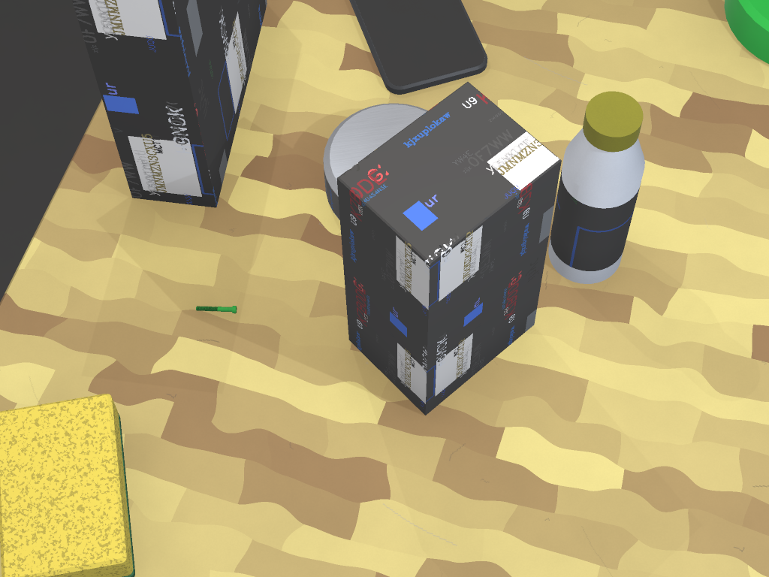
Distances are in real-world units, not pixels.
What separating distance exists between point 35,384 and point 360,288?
0.21 metres

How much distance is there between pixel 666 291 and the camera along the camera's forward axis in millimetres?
829

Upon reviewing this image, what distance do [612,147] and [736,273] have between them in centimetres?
15.8

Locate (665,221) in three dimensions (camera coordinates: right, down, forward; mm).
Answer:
(173, -41, 854)

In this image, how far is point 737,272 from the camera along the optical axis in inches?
32.88

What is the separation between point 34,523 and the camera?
0.73 meters

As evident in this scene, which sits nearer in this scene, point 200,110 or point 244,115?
point 200,110

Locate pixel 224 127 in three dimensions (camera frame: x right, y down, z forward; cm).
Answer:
(-9.9, -10.0, 85.9)

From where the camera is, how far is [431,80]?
2.960ft

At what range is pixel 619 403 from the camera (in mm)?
792

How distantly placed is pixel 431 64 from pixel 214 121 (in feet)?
0.53

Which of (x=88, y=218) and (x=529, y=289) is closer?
(x=529, y=289)

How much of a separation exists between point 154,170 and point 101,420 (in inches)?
6.44

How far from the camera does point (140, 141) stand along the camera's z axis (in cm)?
81.2

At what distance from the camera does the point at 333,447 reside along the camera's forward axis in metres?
0.78

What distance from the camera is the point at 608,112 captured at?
725 millimetres

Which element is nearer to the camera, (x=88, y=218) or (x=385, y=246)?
(x=385, y=246)
